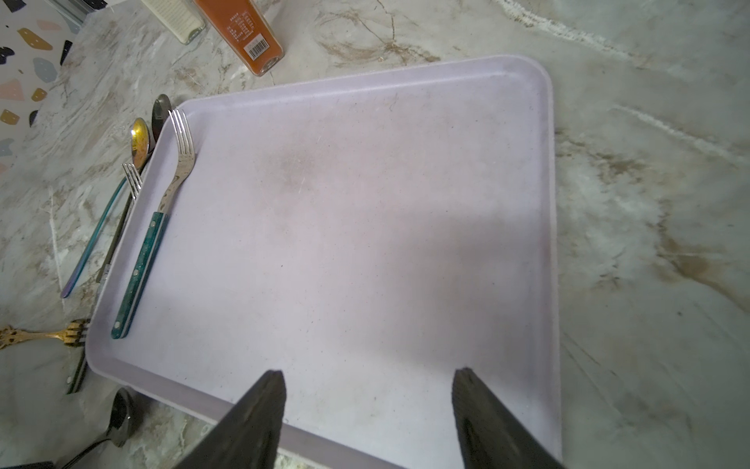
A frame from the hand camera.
Question: Distance from the end of the fingers to the gold-bowled spoon at x=140, y=138, please.
Answer: approximately 37.5 cm

Question: Distance from the end of the fingers to the teal fork at x=159, y=226, please.
Answer: approximately 27.6 cm

Question: Distance from the end of the fingers to the dark spoon at x=161, y=110, please.
Answer: approximately 37.1 cm

Question: Distance from the end of the fingers to the steel fork at x=132, y=179, please.
Answer: approximately 36.8 cm

